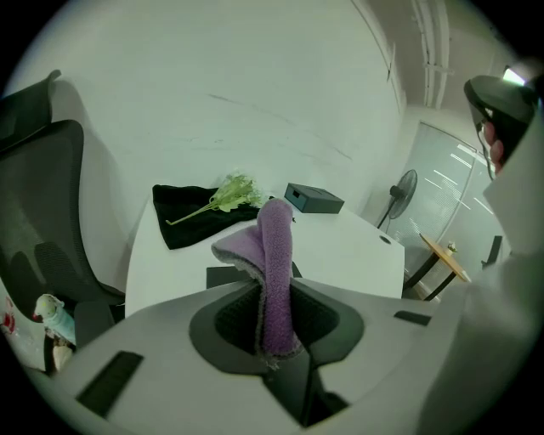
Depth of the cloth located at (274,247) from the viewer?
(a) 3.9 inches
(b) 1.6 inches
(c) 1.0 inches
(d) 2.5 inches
(a) 3.9 inches
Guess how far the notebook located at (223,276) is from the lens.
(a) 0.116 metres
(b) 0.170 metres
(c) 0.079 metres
(b) 0.170 metres
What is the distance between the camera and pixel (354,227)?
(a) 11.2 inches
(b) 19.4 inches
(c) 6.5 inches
(b) 19.4 inches
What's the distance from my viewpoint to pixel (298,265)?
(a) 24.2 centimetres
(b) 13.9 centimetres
(a) 24.2 centimetres
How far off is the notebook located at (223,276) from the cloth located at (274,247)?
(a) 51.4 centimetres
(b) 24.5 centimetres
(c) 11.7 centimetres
(c) 11.7 centimetres
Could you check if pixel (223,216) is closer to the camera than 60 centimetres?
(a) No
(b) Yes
(b) Yes
